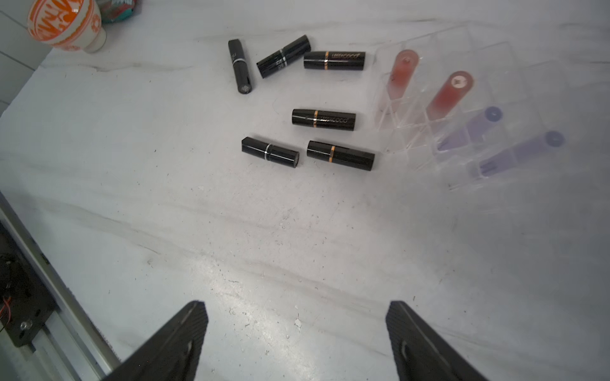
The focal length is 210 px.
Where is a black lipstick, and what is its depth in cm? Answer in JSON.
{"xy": [297, 48], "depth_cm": 28.8}
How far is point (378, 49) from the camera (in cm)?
28.4
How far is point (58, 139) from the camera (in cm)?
36.5
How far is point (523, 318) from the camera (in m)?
0.207
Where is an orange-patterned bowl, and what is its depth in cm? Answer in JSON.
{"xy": [64, 23], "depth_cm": 34.8}
